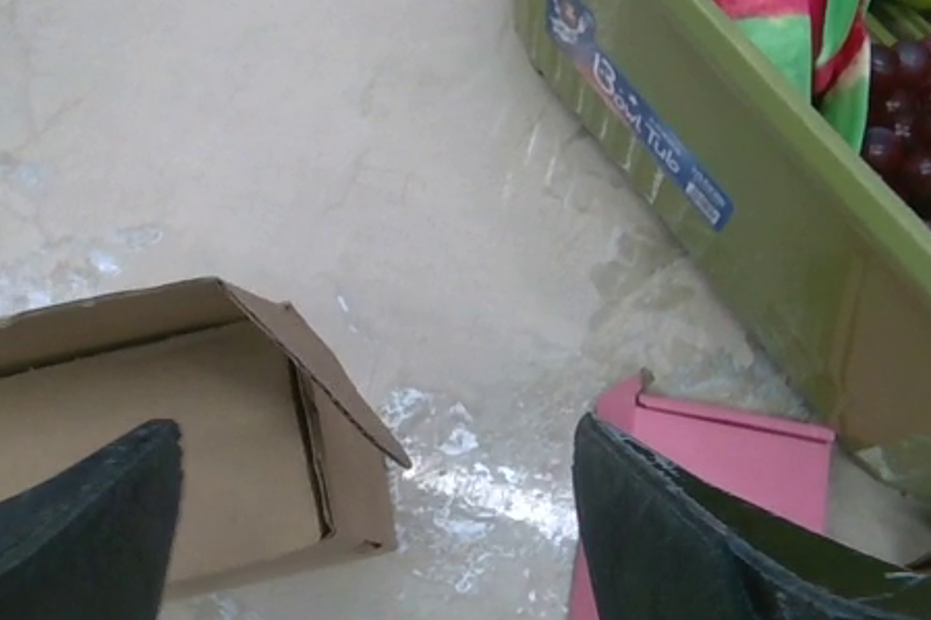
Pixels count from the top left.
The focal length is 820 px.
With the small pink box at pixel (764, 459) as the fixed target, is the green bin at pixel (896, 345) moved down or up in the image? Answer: down
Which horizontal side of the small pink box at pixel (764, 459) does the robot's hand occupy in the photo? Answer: left
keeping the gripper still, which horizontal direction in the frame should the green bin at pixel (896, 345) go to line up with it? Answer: left
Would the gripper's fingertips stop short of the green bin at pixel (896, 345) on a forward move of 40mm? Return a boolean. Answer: true
